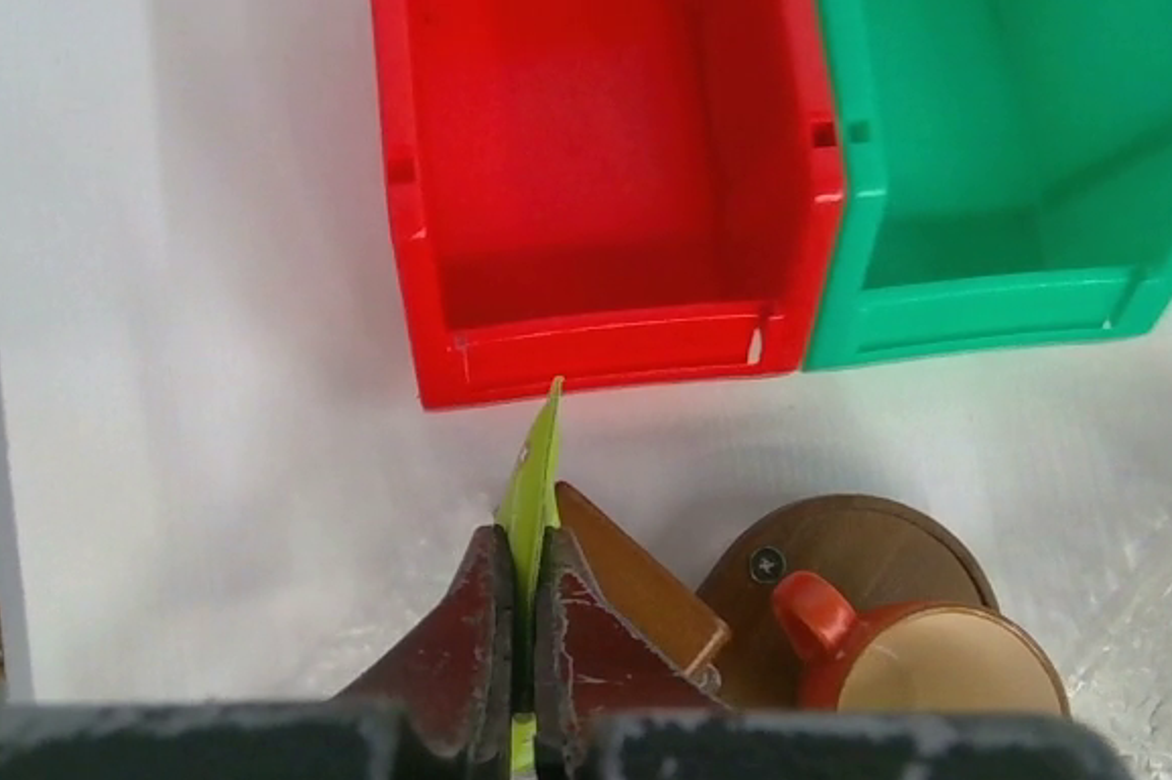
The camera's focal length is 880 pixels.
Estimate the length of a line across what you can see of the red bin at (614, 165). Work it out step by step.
Physical span ≈ 12.2 cm
Edge pixels: (386, 181), (837, 143)
Span in the image = √((837 - 386)² + (181 - 143)²) = 453 px
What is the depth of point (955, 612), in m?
0.221
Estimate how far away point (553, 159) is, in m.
0.305
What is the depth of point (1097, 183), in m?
0.288
